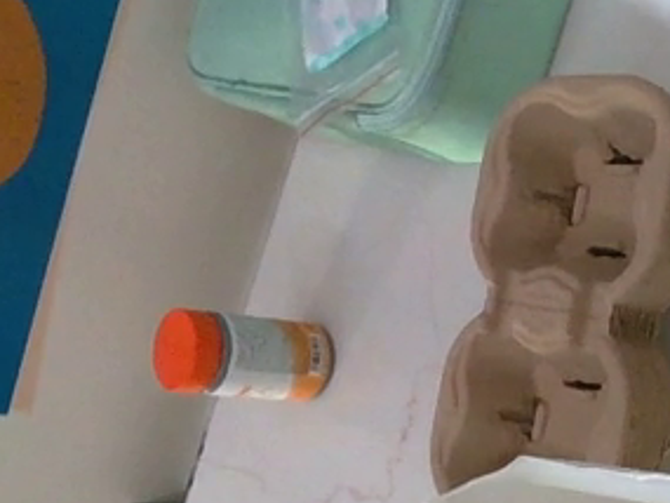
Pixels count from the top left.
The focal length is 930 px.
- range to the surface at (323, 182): 66.9 cm
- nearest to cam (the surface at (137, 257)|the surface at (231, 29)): the surface at (231, 29)
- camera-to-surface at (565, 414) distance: 43.5 cm
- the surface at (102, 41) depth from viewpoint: 66.5 cm
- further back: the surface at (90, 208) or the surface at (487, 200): the surface at (90, 208)
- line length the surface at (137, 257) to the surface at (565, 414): 39.6 cm
